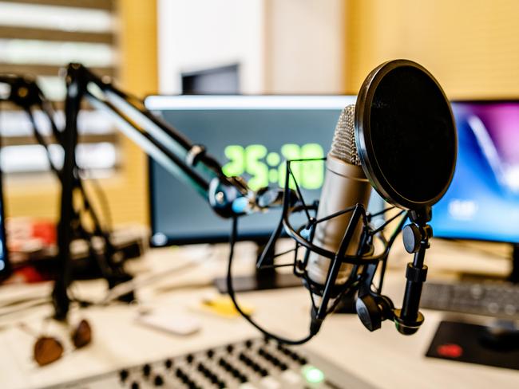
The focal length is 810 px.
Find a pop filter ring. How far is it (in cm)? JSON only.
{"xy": [367, 135], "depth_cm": 71.9}
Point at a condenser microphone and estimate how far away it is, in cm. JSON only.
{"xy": [338, 199], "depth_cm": 82.2}
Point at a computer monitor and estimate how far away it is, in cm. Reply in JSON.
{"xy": [239, 155], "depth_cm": 163.4}
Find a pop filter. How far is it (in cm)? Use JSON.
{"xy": [406, 135], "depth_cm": 74.7}
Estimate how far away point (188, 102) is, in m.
1.588
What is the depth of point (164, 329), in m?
1.357
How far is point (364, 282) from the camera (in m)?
0.829
